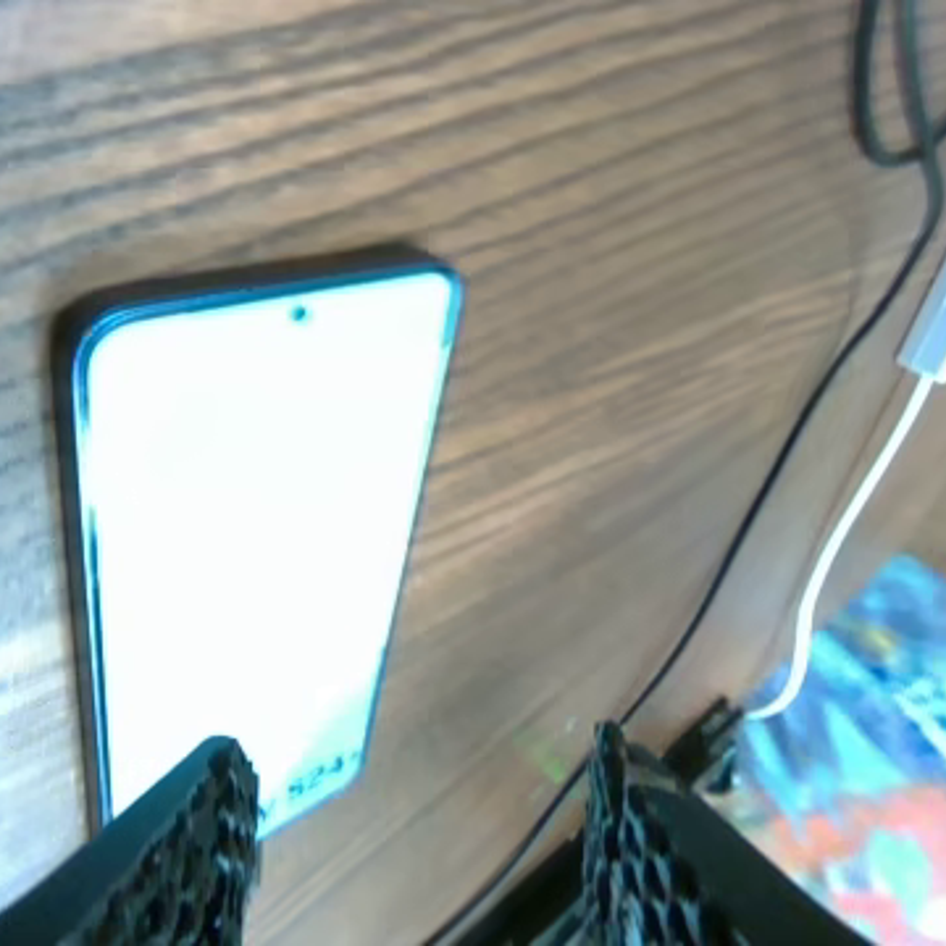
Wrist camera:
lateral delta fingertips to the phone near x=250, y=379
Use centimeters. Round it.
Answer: 3 cm left
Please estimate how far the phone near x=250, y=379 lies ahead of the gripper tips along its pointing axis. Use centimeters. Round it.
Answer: Around 6 cm
